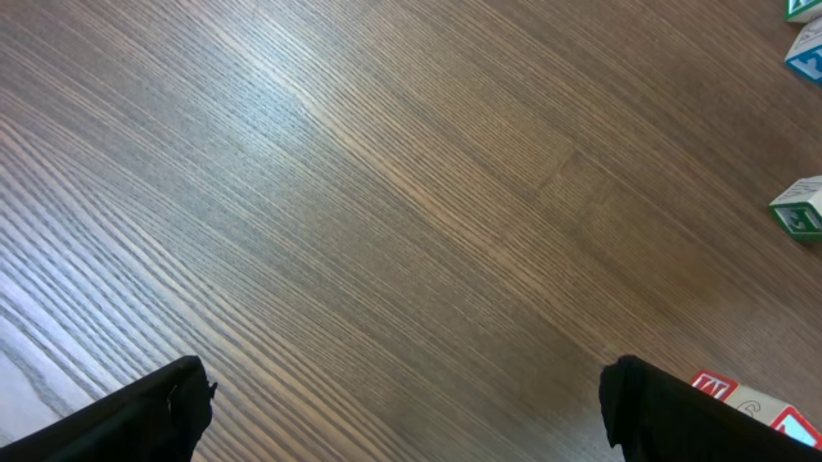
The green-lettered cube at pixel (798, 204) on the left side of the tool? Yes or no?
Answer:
no
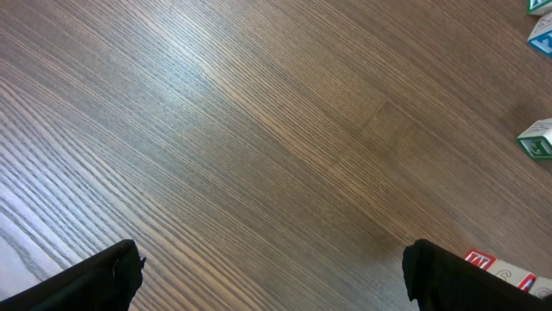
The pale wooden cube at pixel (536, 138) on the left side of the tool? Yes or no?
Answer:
no
